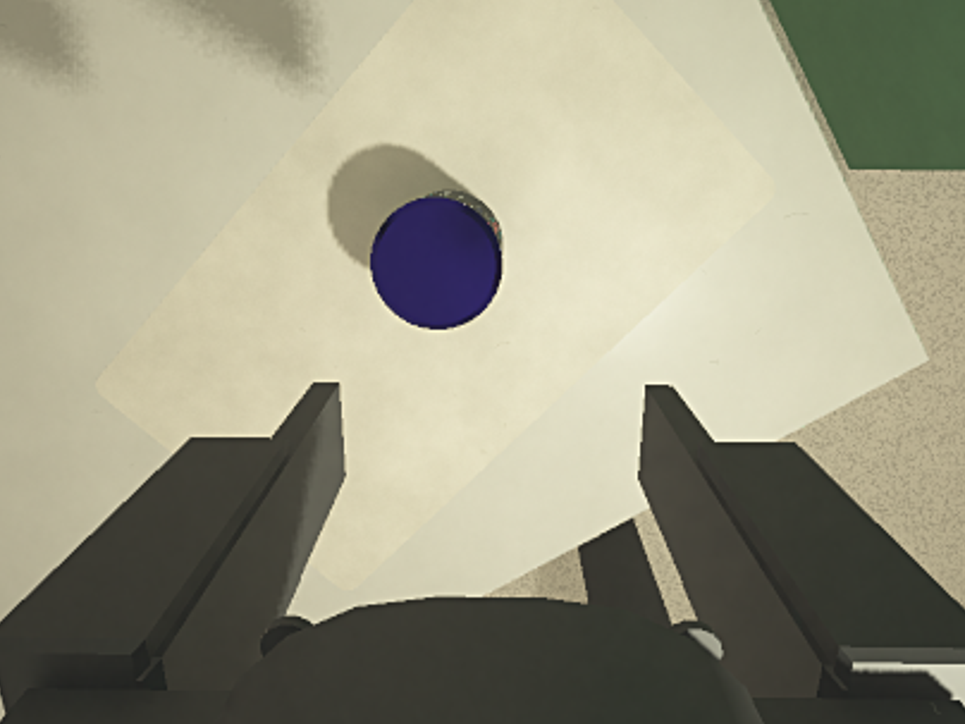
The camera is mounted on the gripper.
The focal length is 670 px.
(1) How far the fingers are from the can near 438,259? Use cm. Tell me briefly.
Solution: The gap between the jaw tips and the can near 438,259 is about 23.2cm.
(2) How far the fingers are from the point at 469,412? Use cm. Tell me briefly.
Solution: The gap between the jaw tips and the point at 469,412 is about 36.3cm.
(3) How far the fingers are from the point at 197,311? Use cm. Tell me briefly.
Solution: The gap between the jaw tips and the point at 197,311 is about 40.9cm.
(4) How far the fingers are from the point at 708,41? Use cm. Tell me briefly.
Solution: The gap between the jaw tips and the point at 708,41 is about 38.8cm.
